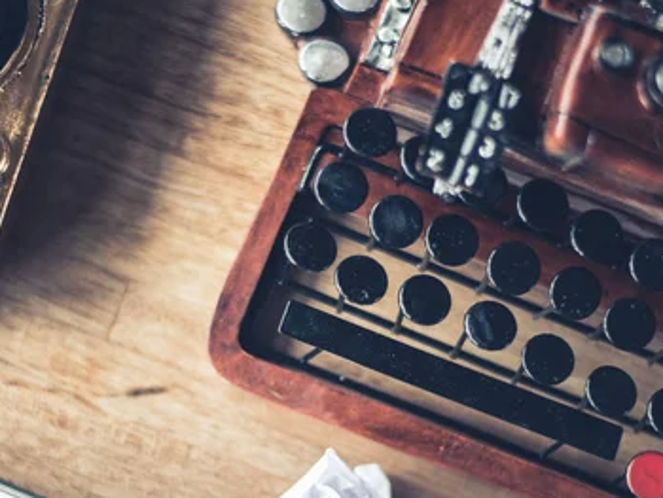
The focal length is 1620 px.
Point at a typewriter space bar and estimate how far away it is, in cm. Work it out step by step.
Location: (449, 381)
Opposite edges: (283, 317), (616, 445)
Span in pixels = sqrt((616 - 283)^2 + (445 - 317)^2) = 357 px
Physical span: about 9.5 cm
Depth = focal length * physical span / span in pixels = 1620 * 9.5 / 357 = 43.1 cm
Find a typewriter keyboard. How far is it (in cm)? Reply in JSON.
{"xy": [550, 330], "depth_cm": 45.3}
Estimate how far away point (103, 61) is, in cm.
44.8
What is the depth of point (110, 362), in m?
0.450
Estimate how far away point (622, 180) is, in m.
0.404
